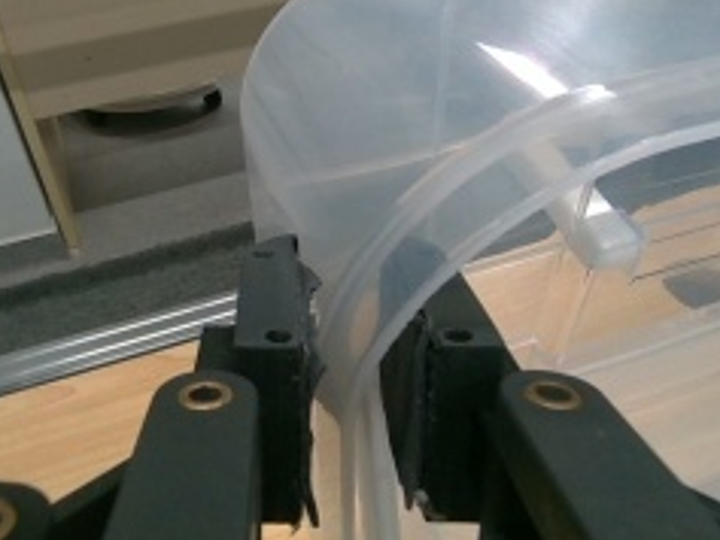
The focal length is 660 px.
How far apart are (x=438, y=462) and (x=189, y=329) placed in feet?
4.037

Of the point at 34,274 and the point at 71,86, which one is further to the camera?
the point at 34,274

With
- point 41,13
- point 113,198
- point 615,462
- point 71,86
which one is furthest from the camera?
point 113,198

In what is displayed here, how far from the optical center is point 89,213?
152.1 centimetres

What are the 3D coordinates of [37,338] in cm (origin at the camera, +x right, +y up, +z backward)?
(-63.9, -13.6, -123.8)

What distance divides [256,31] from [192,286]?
1.780 ft

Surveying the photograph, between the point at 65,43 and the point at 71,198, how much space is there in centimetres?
49.3

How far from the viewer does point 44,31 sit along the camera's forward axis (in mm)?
1136

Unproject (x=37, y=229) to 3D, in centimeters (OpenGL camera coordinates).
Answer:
(-69.3, 8.8, -133.8)

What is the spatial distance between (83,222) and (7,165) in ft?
0.952

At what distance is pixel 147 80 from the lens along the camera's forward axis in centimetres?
127.5

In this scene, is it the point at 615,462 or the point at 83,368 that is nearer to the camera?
the point at 615,462

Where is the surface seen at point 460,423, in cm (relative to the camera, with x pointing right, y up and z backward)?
(1.2, -1.9, -8.4)

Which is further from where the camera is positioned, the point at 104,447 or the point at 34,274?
the point at 34,274

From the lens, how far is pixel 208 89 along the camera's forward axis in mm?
1870

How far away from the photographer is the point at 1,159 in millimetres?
1210

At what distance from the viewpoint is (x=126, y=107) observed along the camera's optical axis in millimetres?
1748

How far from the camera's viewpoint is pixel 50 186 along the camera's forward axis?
1296 millimetres

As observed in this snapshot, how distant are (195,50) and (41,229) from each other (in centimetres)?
50.6

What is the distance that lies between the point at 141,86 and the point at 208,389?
133.6 centimetres

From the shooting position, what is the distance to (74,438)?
0.375m

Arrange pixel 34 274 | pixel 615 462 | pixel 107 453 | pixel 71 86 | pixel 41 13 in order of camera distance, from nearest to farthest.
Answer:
pixel 615 462 → pixel 107 453 → pixel 41 13 → pixel 71 86 → pixel 34 274

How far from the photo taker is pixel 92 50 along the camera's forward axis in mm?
1194
